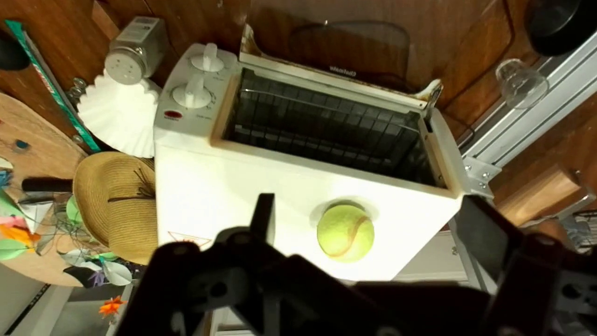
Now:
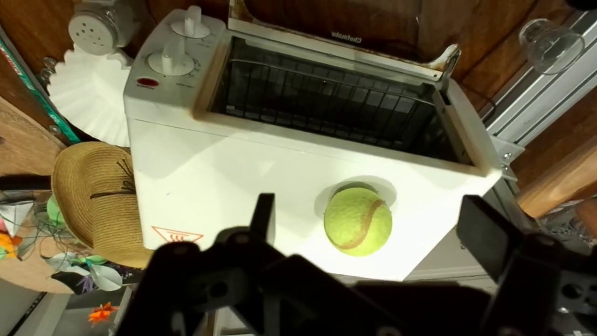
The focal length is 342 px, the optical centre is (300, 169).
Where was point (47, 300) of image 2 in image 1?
[50, 292]
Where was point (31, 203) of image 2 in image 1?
[50, 203]
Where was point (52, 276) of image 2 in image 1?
[64, 270]
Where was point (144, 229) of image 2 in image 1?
[160, 233]
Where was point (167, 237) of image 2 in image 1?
[180, 241]
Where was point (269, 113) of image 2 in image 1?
[272, 132]
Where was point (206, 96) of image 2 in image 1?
[220, 125]
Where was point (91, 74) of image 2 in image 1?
[116, 94]
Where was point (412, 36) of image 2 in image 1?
[401, 69]
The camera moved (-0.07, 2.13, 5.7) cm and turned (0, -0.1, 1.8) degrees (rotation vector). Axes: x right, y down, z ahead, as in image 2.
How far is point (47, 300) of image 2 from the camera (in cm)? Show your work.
Same point in image 1: (50, 292)
Lens distortion: small
Without the rotation = (50, 292) rotated by (0, 0.1, -1.8) degrees = (55, 300)
Disparity in x = 55 - 47 = 8 px, too small to triangulate
Depth: about 171.3 cm
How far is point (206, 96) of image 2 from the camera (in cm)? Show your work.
Same point in image 1: (220, 125)
Lens distortion: small
Without the rotation = (220, 125) rotated by (0, 0.1, -1.8) degrees = (219, 128)
Disparity in y = 128 - 96 = 32 px
Pixels from centre = 128 - 169 = -41 px
Depth = (focal length * move down - pixels from centre * move ahead) / disparity = (342 * 2.13 - (-41) * 5.7) / 32 = (728.46 - (-233.7)) / 32 = 962.16 / 32 = 30.1 cm
